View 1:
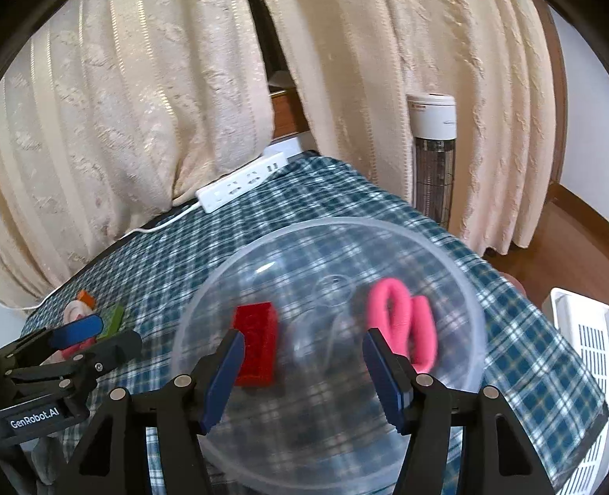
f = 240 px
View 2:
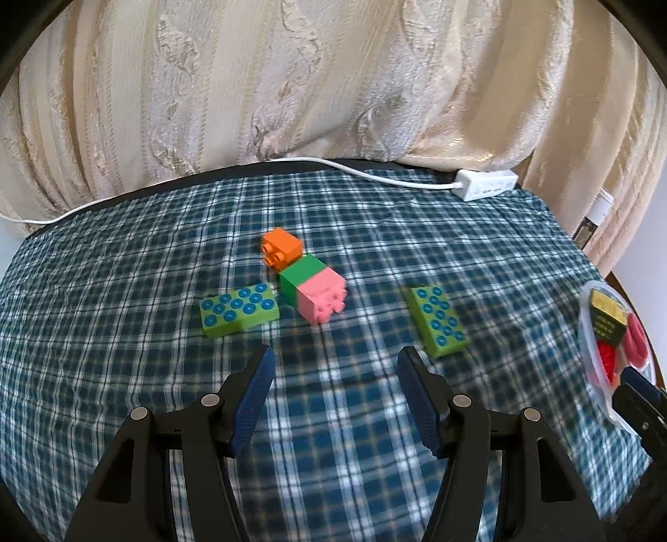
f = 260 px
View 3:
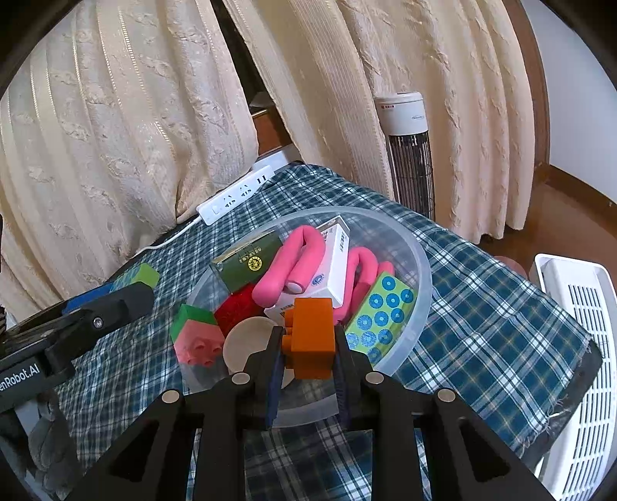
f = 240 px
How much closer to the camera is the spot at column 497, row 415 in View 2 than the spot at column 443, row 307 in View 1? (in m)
0.099
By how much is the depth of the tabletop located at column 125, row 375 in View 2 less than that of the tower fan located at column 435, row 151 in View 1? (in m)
0.318
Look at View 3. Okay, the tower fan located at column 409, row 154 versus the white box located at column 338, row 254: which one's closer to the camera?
white box
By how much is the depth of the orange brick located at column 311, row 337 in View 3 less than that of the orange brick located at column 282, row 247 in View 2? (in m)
0.104
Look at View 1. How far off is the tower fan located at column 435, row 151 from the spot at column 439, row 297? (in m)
0.435
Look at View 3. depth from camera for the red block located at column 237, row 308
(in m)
0.204
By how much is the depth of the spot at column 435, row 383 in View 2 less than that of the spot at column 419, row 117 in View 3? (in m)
0.331
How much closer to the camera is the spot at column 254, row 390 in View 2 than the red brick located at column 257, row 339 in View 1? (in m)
0.078
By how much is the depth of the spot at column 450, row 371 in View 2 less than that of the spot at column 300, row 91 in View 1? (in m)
0.254
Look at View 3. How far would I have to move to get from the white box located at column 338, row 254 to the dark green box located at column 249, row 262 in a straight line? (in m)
0.079
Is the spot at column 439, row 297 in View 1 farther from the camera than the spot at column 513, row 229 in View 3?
no
